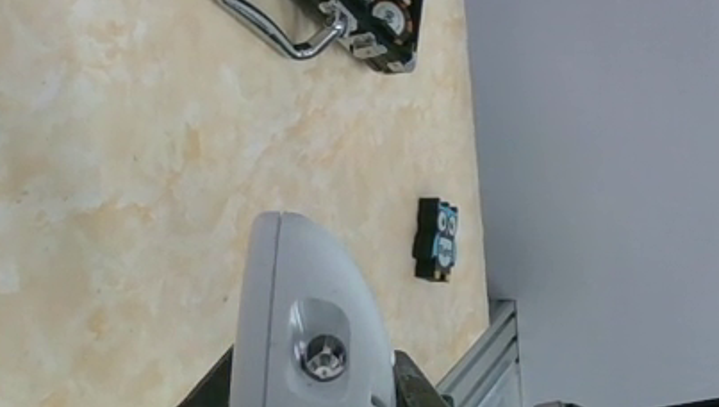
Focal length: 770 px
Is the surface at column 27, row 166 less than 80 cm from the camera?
yes
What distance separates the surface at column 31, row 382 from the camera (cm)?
32.5 cm
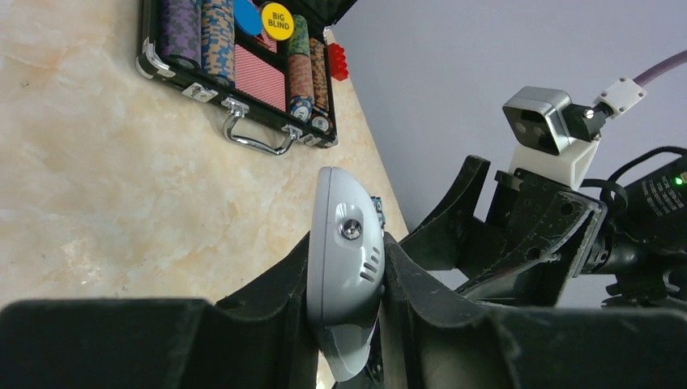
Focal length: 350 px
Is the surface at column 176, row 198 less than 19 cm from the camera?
no
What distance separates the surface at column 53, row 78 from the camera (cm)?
27.8 cm
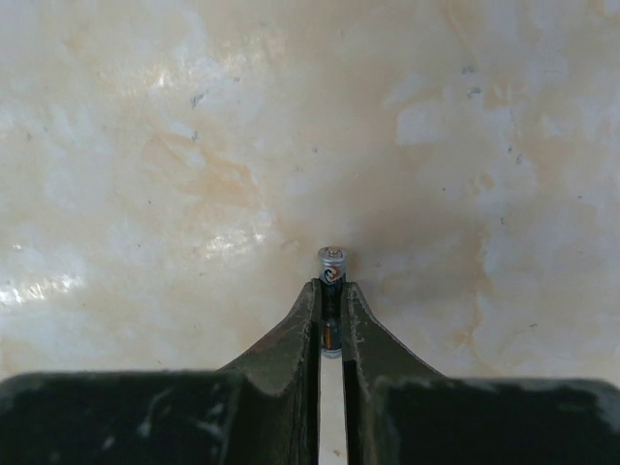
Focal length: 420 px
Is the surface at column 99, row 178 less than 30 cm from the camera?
yes
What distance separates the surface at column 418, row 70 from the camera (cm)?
12.9 cm
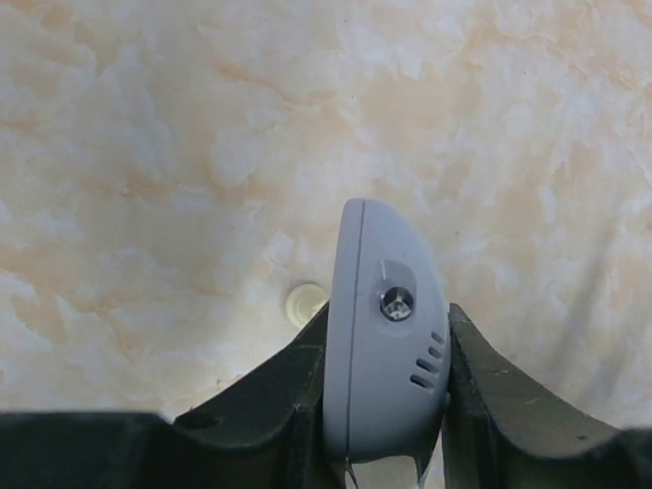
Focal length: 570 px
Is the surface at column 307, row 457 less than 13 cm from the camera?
yes
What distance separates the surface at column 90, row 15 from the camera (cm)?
27.4 cm
